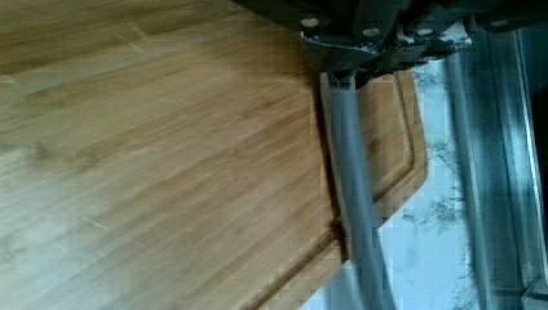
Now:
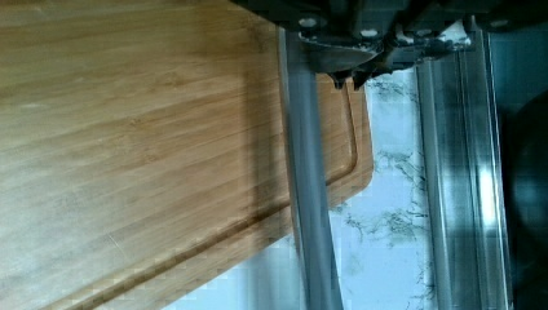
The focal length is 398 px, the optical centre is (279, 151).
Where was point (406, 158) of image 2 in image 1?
[444, 146]
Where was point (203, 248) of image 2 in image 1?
[301, 266]
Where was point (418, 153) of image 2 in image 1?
[453, 140]
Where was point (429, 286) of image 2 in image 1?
[471, 265]
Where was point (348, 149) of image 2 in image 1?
[406, 147]
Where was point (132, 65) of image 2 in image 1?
[225, 93]
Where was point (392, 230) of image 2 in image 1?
[438, 218]
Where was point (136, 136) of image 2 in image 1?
[236, 165]
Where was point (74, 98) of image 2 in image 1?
[180, 136]
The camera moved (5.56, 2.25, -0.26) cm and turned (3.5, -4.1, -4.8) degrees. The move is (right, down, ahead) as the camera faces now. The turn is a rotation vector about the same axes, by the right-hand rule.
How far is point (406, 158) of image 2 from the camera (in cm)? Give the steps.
In image 1: (444, 146)
Lens distortion: small
With the camera's turn undone = (444, 146) rotated by (-3.5, 4.1, 4.8) degrees = (478, 186)
Parallax in x = 478 − 406 = 72 px
Pixels from centre = 478 − 279 = 199 px
Depth = (focal length × move right − pixels from centre × move ahead) / parallax = (398 × 5.56 − 199 × (-0.26)) / 72 = (2212.88 − (-51.74)) / 72 = 2264.62 / 72 = 31.5 cm
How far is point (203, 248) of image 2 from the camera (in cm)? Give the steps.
In image 1: (301, 266)
Lens distortion: small
With the camera's turn undone = (301, 266) rotated by (-3.5, 4.1, 4.8) degrees = (319, 296)
Parallax in x = 319 − 203 = 116 px
Pixels from centre = 319 − 279 = 40 px
Depth = (focal length × move right − pixels from centre × move ahead) / parallax = (398 × 5.56 − 40 × (-0.26)) / 116 = (2212.88 − (-10.4)) / 116 = 2223.28 / 116 = 19.2 cm
